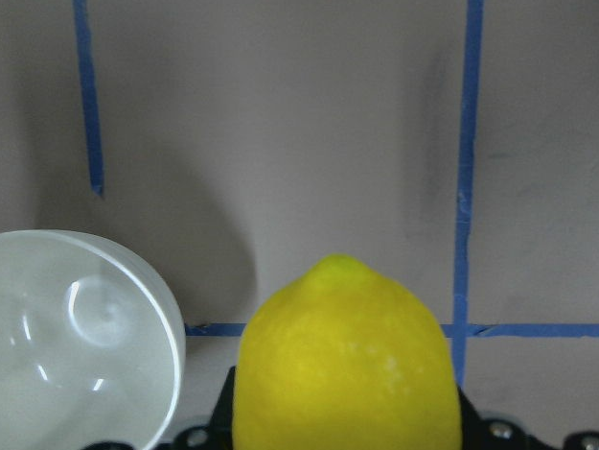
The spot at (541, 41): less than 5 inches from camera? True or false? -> False
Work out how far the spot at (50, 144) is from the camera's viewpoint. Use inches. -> 11.7 inches
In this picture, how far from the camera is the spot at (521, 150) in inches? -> 11.1 inches
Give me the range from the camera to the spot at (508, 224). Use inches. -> 11.5 inches
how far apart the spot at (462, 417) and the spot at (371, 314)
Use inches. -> 1.4 inches
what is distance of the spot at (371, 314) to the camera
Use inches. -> 4.3 inches
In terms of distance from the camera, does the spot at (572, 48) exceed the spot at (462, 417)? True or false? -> True
